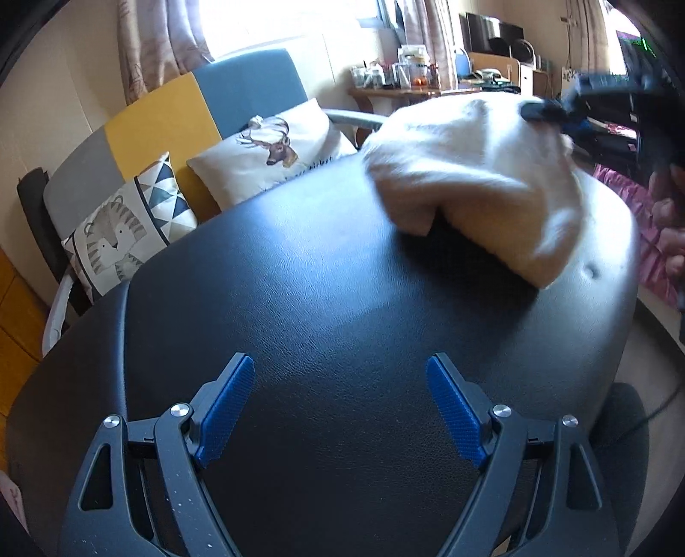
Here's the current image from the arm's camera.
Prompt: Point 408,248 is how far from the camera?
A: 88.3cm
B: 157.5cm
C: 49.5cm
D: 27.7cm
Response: D

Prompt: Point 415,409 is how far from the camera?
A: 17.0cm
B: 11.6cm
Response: A

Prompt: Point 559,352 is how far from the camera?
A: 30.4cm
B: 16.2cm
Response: B

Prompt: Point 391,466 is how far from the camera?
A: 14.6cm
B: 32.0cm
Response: A

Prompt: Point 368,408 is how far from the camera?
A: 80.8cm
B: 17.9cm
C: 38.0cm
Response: B

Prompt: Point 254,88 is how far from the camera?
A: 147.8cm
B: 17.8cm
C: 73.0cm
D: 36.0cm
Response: C

